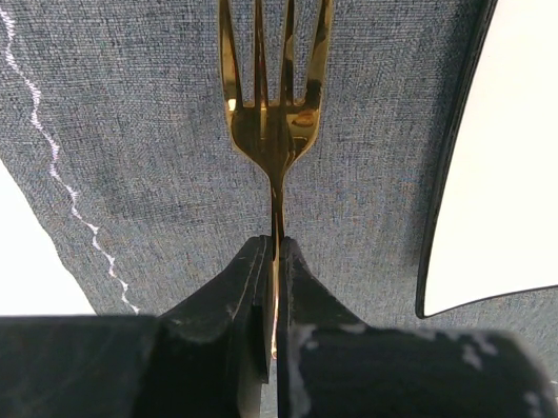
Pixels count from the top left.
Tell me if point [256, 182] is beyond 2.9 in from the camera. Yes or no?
yes

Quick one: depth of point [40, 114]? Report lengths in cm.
14 cm

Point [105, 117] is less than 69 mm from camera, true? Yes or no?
no

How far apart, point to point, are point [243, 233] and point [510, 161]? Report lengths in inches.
4 in

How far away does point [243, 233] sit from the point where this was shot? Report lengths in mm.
185 mm

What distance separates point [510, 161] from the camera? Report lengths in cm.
15 cm

